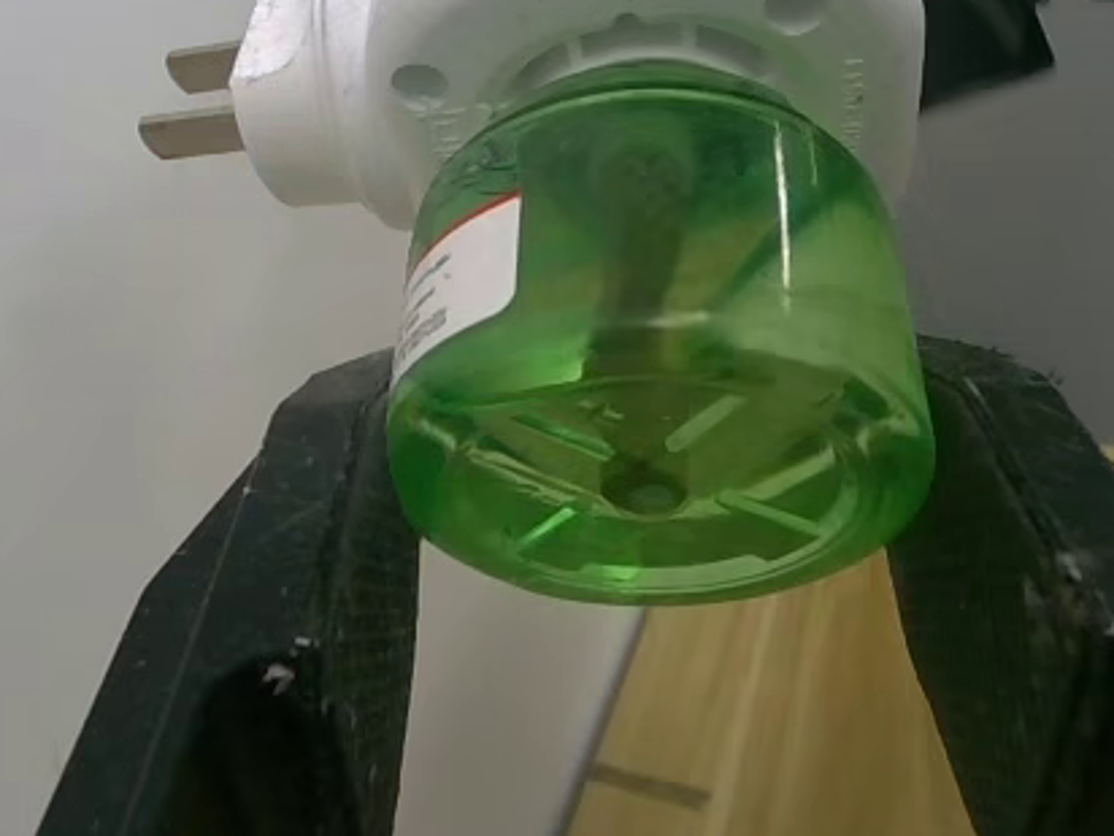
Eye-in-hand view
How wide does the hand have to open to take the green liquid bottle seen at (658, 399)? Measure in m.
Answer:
0.037 m.
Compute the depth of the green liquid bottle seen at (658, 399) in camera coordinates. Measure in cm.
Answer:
7.2 cm.
